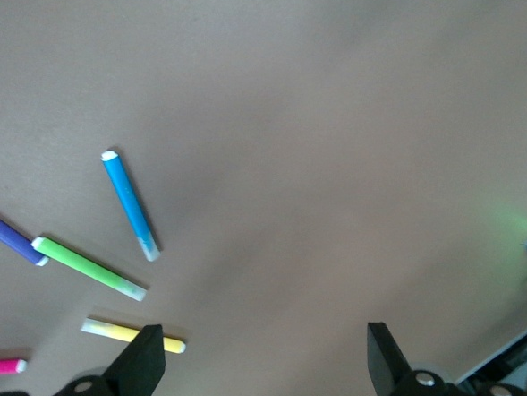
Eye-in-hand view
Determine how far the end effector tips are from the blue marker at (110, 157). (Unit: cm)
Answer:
26.1
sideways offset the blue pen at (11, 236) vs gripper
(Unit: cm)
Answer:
left: 27.5
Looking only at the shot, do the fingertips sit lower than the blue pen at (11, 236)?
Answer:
yes
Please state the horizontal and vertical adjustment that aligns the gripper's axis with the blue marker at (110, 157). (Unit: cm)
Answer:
left: 16.2 and up: 8.4
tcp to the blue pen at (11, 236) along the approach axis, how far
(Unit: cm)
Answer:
19.6
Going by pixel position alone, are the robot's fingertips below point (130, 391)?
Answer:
no
